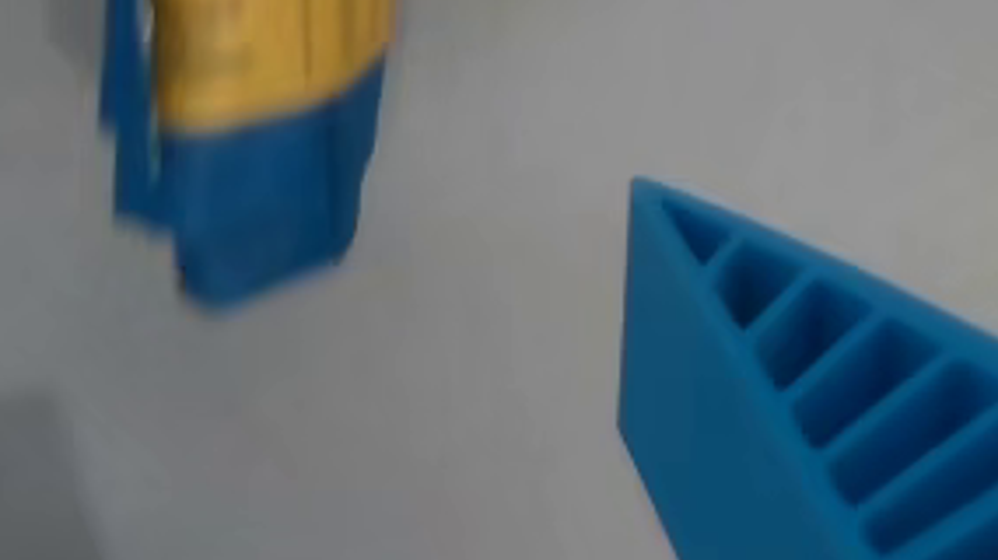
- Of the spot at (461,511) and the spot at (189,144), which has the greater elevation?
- It's the spot at (189,144).
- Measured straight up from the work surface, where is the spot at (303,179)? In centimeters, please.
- It's 2.9 cm up.
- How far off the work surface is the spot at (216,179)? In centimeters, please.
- It's 3.5 cm up.
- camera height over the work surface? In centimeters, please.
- It's 25.6 cm up.
